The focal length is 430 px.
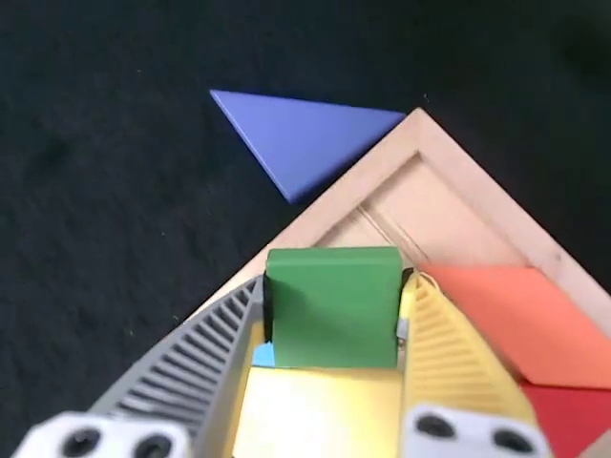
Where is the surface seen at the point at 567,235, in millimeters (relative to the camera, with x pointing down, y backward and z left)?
(3, -135, -84)

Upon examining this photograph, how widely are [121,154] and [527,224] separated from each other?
137mm

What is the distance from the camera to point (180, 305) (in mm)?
152

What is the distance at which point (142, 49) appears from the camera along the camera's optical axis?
0.157 meters

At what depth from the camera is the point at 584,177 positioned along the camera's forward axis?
13.5 centimetres

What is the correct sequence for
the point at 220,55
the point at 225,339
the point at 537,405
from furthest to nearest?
the point at 220,55
the point at 537,405
the point at 225,339

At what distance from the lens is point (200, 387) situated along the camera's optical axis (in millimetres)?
86

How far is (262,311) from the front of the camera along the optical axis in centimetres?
11.2

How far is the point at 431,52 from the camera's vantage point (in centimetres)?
14.2

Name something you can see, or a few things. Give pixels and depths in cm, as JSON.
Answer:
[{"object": "blue triangle", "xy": [301, 138], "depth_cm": 14.0}, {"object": "green square", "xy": [331, 309], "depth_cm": 12.1}]

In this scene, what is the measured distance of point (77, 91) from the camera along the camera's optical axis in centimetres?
16.0

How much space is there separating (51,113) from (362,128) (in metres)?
0.114

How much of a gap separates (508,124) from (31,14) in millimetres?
176

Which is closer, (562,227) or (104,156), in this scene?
(562,227)

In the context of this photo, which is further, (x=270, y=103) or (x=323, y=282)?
(x=270, y=103)

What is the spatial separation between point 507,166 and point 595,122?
29mm

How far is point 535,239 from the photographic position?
0.132 meters

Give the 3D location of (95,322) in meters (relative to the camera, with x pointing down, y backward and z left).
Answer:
(0.035, -0.156, 0.072)
